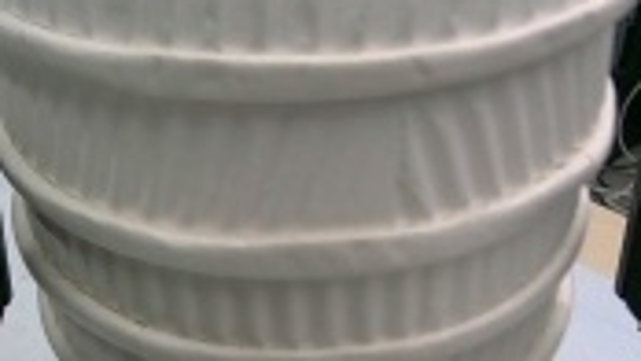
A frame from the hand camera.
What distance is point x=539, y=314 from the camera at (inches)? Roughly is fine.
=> around 3 in
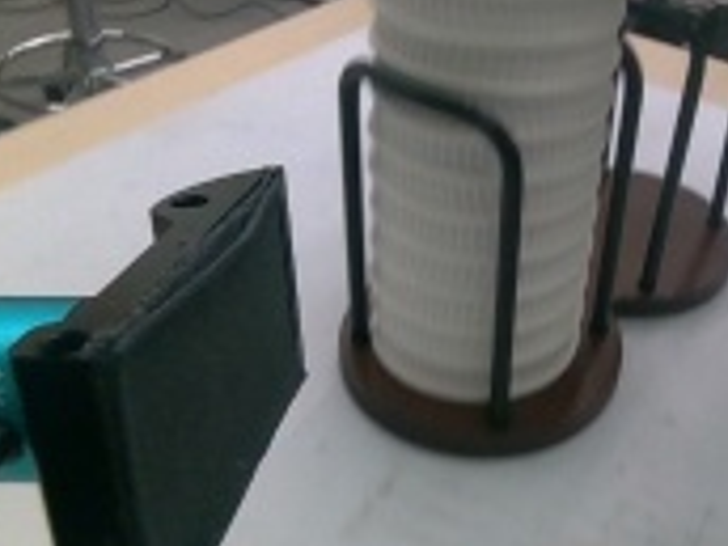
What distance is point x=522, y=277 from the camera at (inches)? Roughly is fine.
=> around 11 in
